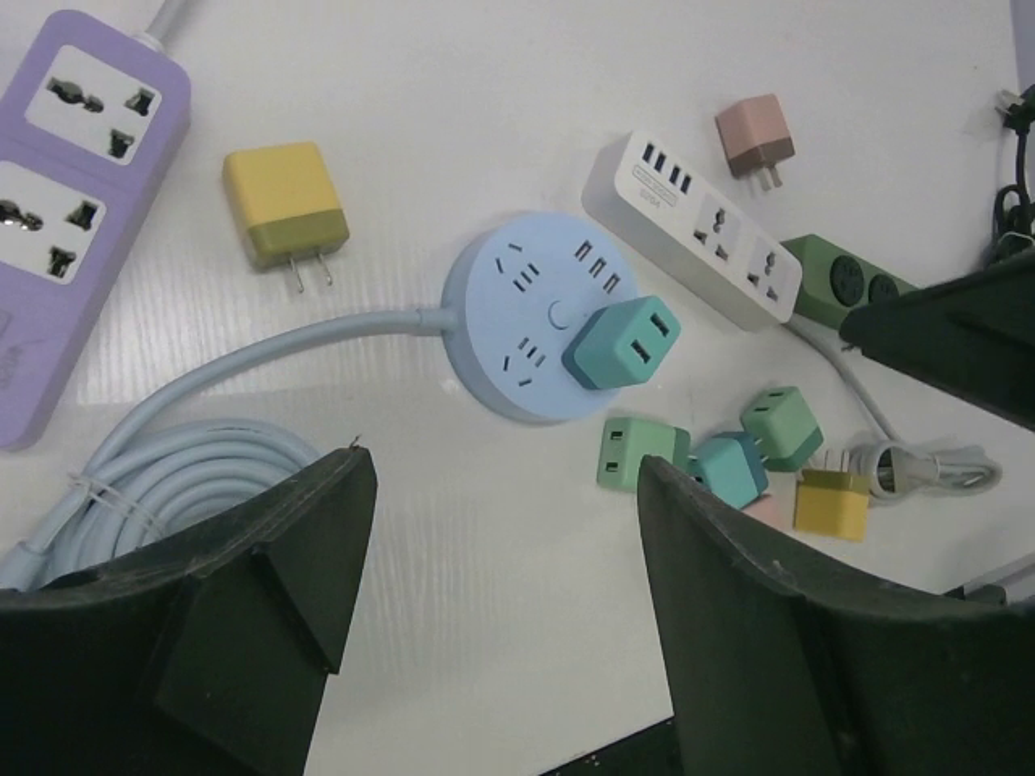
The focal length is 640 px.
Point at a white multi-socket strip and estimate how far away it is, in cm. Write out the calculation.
Pixel: (644, 193)
Edges: (667, 272), (724, 197)
Size in pixels = √((724 − 667)² + (272 − 197)²) = 94 px
Real size ≈ 5.6 cm
Distance = focal length × real size / size in pixels = 640 × 5.6 / 94 = 38.1 cm
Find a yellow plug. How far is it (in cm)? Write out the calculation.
Pixel: (832, 508)
Edges: (828, 535), (836, 471)
Size in pixels = √((836 − 828)² + (535 − 471)²) = 64 px
Real size ≈ 4.3 cm
Distance = focal length × real size / size in pixels = 640 × 4.3 / 64 = 43.0 cm
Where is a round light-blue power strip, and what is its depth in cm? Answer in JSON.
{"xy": [529, 282], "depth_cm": 31.5}
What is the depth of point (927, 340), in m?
0.218
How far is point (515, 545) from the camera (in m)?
0.334
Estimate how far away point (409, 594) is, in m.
0.305
